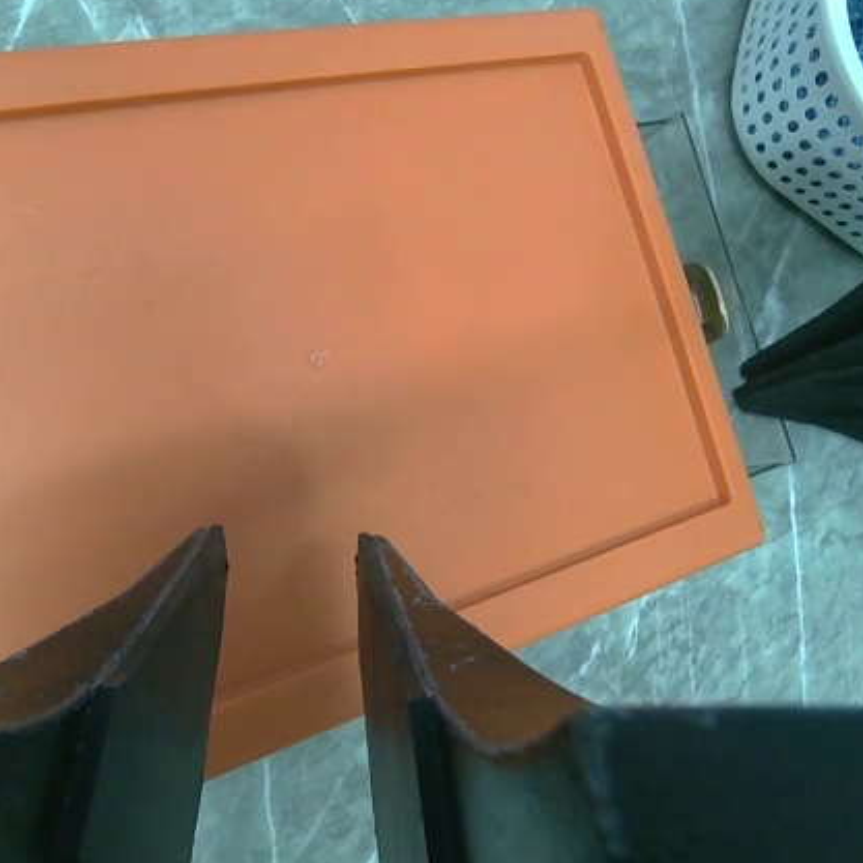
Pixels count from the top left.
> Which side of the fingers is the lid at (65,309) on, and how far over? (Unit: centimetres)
5.0 cm left
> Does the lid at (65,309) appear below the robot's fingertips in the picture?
no
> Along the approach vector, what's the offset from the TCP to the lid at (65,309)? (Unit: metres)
0.052 m
